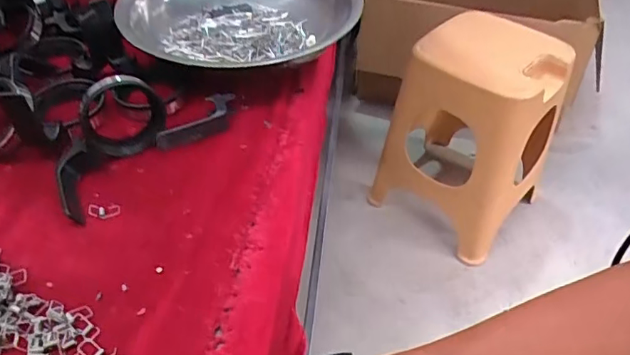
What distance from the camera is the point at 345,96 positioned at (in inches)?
53.40

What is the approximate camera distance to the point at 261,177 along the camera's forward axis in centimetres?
46.9

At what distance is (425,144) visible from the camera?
1370mm

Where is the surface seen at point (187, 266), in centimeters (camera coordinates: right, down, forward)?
(-9.7, 6.7, 40.1)

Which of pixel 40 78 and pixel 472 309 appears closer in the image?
pixel 40 78

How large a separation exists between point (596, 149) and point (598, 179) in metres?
0.084

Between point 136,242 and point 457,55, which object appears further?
point 457,55

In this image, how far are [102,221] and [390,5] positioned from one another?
0.879 meters

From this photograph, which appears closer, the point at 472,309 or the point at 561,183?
the point at 472,309

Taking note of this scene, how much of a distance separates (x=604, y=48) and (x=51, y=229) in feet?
4.877

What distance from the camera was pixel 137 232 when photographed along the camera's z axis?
0.425 metres

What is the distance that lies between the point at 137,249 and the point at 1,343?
0.353ft

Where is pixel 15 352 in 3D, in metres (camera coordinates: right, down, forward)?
(-0.196, 0.115, 0.346)

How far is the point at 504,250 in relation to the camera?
1223 mm

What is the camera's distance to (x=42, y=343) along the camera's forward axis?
0.352m

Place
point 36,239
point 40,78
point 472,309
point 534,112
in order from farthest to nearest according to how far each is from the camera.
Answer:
point 472,309 > point 534,112 > point 40,78 > point 36,239

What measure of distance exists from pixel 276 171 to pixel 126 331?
18.2 centimetres

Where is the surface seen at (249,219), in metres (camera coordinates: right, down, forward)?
(-0.054, 0.035, 0.436)

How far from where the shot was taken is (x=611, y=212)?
137.6 cm

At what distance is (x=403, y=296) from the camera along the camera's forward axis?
1.140m

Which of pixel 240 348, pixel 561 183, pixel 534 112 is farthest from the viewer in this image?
pixel 561 183

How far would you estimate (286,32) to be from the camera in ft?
2.011

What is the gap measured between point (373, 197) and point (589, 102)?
0.657m
